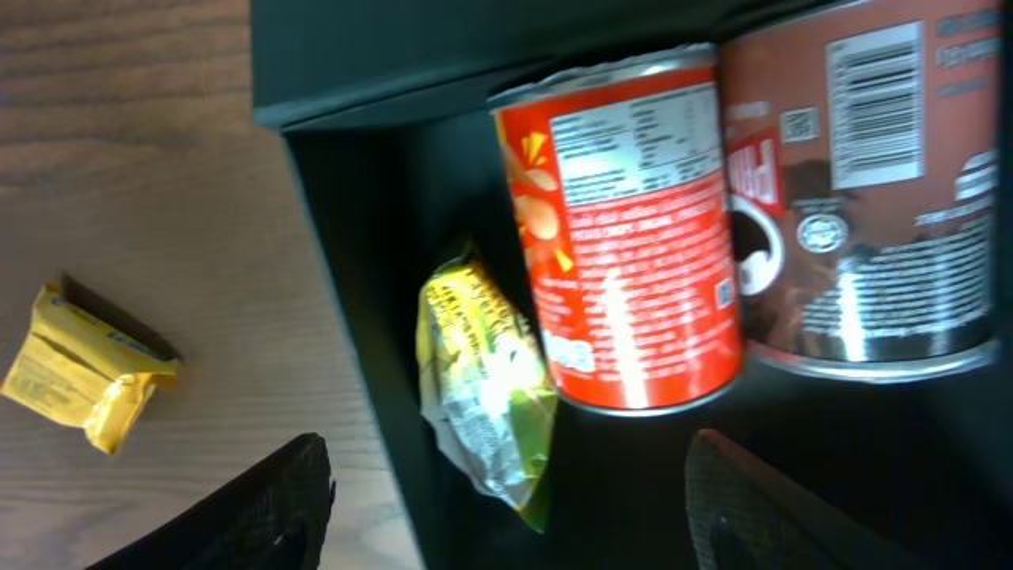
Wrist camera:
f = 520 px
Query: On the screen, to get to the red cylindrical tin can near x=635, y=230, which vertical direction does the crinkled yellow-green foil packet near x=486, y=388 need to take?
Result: Up
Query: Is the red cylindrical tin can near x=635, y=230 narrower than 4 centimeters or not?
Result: No
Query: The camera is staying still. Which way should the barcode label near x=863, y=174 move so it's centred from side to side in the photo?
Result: Left
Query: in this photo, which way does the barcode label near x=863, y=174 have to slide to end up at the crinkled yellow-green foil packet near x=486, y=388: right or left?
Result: Left
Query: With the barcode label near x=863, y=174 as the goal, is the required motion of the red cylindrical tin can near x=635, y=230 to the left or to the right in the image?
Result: Right
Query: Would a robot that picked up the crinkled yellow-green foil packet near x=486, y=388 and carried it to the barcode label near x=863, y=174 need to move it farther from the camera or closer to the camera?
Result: Closer
